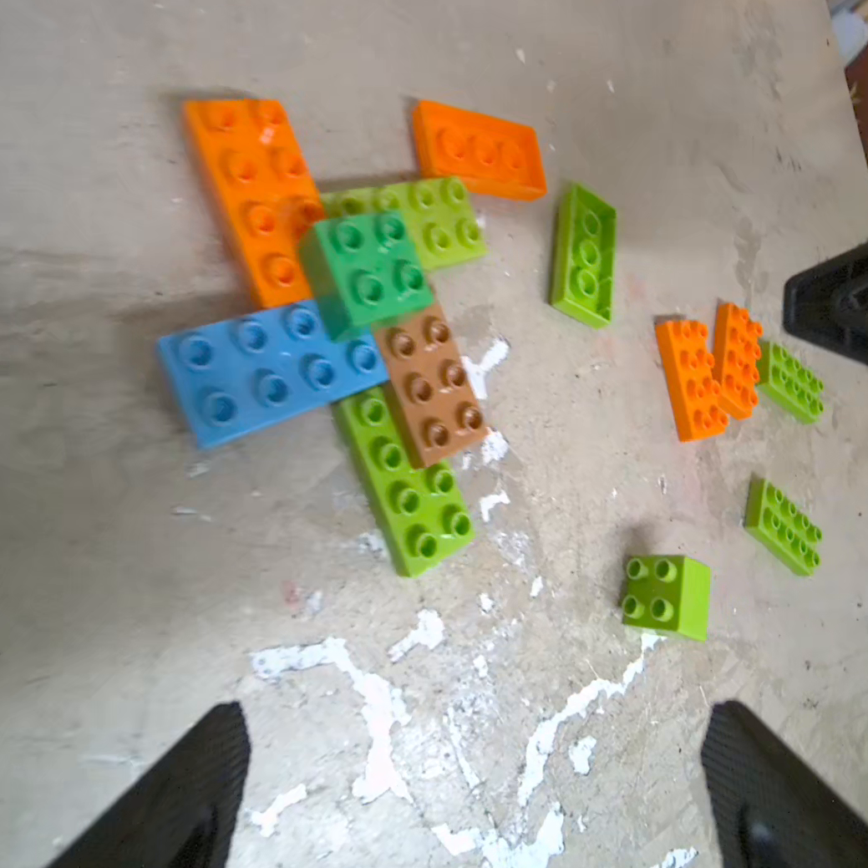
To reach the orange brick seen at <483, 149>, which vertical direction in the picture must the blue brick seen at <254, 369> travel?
up
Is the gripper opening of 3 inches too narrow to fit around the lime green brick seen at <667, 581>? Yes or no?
no
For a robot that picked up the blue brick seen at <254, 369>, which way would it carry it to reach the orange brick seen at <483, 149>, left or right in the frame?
right
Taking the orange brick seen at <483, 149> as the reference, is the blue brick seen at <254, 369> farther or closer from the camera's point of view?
closer
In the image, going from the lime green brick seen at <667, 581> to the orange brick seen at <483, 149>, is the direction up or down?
up
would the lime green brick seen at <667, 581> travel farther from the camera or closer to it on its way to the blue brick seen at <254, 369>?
closer
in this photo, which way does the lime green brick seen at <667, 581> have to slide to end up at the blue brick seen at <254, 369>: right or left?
left
